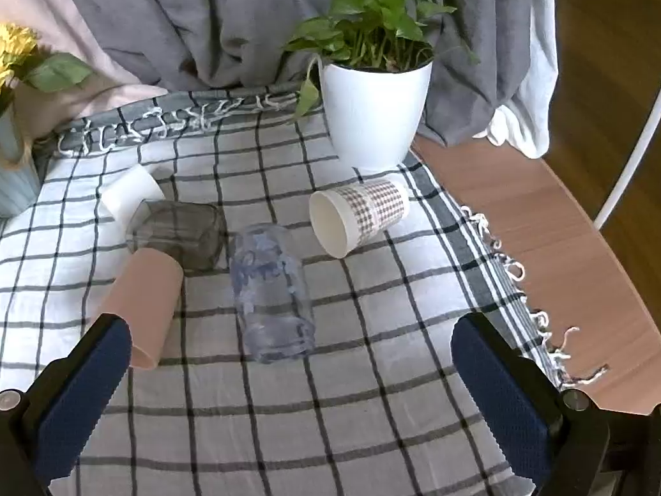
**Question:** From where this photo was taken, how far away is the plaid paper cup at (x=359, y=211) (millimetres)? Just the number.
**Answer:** 389

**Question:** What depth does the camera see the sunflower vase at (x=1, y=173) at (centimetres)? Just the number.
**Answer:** 45.2

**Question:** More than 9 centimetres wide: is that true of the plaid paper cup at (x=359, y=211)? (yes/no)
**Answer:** No.

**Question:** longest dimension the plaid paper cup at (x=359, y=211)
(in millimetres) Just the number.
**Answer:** 109

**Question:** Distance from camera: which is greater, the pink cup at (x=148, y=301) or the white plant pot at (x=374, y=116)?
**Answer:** white plant pot

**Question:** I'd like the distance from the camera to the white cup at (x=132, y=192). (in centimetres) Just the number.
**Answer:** 44.0

